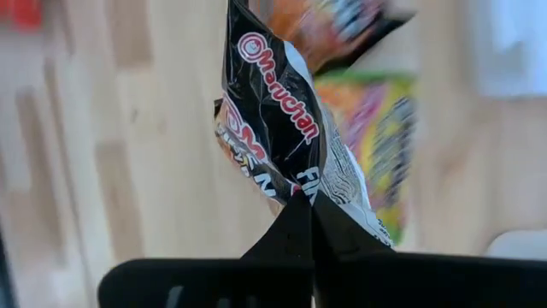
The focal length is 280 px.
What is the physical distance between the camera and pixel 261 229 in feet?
0.96

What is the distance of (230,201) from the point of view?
0.29 meters

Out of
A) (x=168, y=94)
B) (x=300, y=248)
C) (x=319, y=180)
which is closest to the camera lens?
(x=300, y=248)

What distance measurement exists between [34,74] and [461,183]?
0.47m

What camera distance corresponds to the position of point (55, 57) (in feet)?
1.00

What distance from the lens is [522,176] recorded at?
10.14 inches

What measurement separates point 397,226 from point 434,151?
8.5 cm

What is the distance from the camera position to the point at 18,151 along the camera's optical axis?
320 millimetres

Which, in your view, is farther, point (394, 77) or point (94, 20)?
point (94, 20)

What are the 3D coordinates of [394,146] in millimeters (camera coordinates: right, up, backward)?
(103, 7, -241)

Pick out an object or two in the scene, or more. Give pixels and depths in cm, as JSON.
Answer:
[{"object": "dark brown-black Maruchan packet", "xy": [278, 128], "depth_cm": 9.9}]

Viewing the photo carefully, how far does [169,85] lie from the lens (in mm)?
292

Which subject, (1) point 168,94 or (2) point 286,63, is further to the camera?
(1) point 168,94

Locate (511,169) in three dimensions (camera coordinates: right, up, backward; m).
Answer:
(0.223, -0.014, -0.258)

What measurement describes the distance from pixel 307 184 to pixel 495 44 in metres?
0.27

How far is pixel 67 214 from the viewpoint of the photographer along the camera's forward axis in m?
0.32

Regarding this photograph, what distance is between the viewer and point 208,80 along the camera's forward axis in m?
0.29

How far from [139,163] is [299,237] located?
283 millimetres
